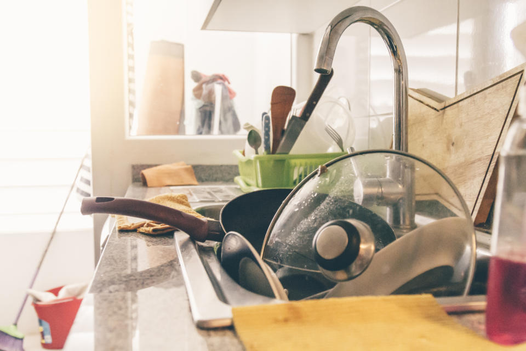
- Please tell me the depth of the glass pot lid as seen from the camera. (in cm) Leave out the unit.
= 86.3
- which of the black frying pan at (x=202, y=230) and the wooden spoon does the camera see from farther away
= wooden spoon
- I need the length of the glass pot lid. (in cm) Leave out the unit.
= 25.7
- From this vantage point, how far off is the kitchen knife at (x=304, y=115) in cm? Leave out the unit.
= 134.9
